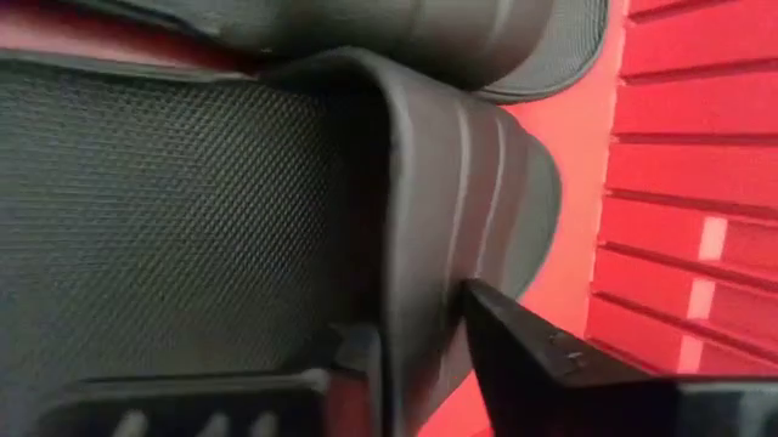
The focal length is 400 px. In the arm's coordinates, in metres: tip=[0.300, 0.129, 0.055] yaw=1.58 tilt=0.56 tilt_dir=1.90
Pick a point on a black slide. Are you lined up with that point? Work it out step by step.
Black slide: at (238, 211)
Spot straight below the gripper: (428, 290)
Gap right in the image ≈ -0.044 m
Gap up in the image ≈ 0.021 m
Image right, in the arm's axes = (cos(yaw), sin(yaw)) = (cos(1.58), sin(1.58)) = (-0.009, 1.000)
Image up, in the arm's axes = (-sin(yaw), cos(yaw)) = (-1.000, -0.009)
Move = gap right · image right + gap up · image up = -0.044 · (-0.009, 1.000) + 0.021 · (-1.000, -0.009) = (-0.021, -0.044) m
New position = tip + move = (0.300, 0.129) + (-0.021, -0.044) = (0.279, 0.085) m
Length of the move = √((-0.021)² + (-0.044)²) = 0.049 m
Lined up (within 0.02 m)? 0.049 ≥ 0.02, so no
